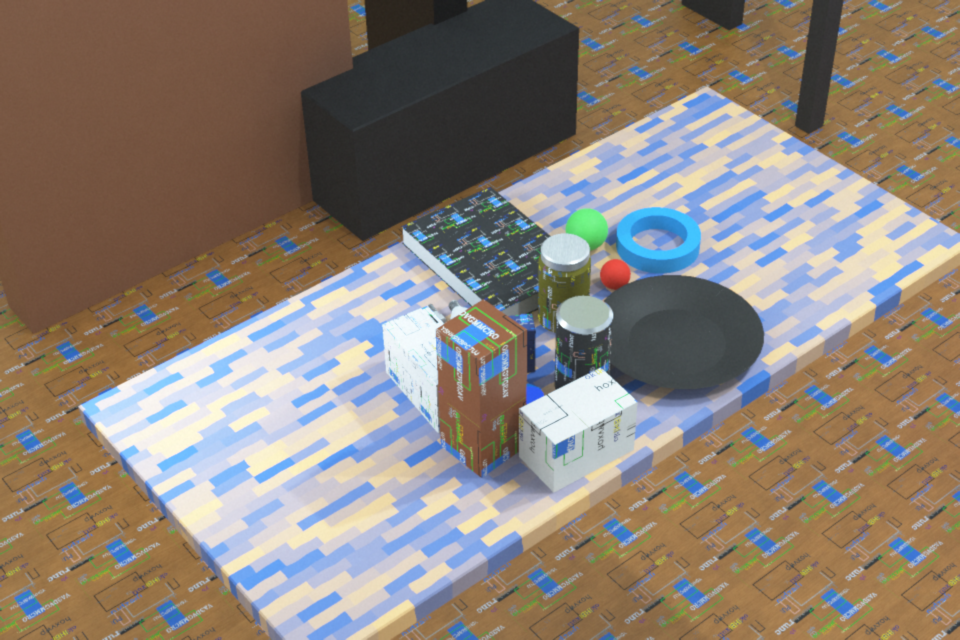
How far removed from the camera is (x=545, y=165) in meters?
3.76

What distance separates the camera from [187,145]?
10.896 feet

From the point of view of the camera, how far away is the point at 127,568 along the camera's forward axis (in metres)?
2.83

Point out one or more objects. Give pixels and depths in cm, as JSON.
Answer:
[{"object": "jar", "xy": [561, 275], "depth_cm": 183.9}, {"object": "can", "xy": [582, 339], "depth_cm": 174.1}]

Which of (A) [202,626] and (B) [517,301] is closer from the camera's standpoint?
(B) [517,301]

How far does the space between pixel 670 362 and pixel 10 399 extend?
70.57 inches

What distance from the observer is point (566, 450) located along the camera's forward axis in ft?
5.50

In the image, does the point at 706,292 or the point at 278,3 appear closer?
the point at 706,292

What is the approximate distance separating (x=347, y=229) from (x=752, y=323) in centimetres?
182.7

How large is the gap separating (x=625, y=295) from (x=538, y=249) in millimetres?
137

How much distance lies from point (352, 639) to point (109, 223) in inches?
76.07

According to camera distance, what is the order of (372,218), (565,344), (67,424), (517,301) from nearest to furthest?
1. (565,344)
2. (517,301)
3. (67,424)
4. (372,218)

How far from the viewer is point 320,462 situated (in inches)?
68.99

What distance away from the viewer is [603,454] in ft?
5.66

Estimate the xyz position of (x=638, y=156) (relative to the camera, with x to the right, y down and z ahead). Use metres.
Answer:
(0.229, -0.237, 2.191)

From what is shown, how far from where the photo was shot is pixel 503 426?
1707mm

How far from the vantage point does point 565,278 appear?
184.0 centimetres

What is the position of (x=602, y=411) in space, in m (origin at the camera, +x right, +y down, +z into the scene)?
(0.137, 0.102, 1.694)
